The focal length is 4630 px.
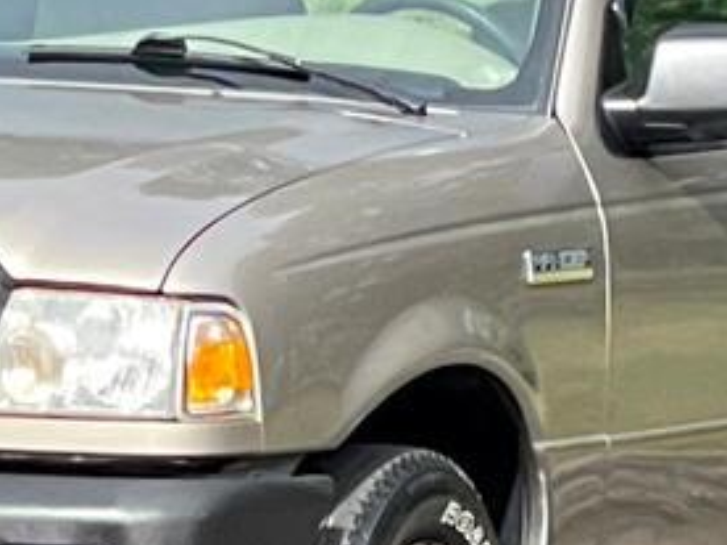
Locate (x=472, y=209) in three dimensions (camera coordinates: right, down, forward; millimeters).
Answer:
(170, -98, 7205)

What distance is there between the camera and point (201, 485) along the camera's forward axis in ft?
21.5

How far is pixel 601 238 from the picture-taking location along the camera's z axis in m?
7.55

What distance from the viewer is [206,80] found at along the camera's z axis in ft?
25.0

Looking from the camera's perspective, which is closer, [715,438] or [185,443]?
[185,443]

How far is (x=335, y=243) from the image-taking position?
6.83 meters

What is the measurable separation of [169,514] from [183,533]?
0.03m

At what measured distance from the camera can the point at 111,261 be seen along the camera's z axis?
6.58 m

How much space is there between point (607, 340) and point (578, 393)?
0.13 meters

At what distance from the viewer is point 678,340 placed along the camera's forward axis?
7762 mm

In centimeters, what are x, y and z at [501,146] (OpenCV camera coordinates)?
(22, -20, 743)

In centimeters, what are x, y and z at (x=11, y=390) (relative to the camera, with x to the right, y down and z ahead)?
(-50, 17, 655)

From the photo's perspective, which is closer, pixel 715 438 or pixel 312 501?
pixel 312 501

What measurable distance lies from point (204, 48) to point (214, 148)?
70 centimetres

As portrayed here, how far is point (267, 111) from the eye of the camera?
7.46 meters

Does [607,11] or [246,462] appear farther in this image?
[607,11]

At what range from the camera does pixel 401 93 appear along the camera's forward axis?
25.1ft

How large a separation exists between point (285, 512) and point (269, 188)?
0.51m

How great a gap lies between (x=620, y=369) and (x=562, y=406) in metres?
0.21

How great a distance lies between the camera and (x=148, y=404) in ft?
21.5

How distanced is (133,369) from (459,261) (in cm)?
75
